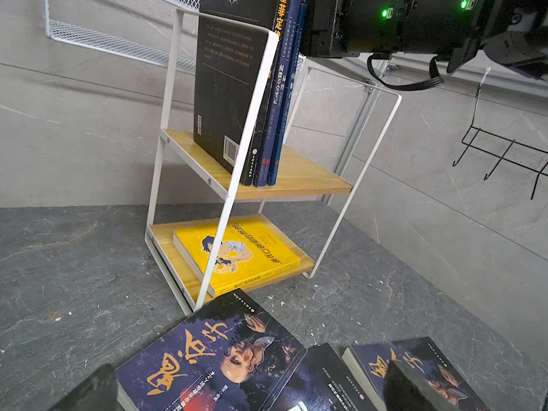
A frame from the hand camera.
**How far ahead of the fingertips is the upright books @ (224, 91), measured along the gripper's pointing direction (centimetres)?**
30.0

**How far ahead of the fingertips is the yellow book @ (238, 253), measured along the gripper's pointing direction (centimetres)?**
35.9

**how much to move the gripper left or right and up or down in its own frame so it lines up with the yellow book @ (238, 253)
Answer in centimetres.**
left: 2.2 and down: 16.9

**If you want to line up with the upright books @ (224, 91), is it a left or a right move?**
left

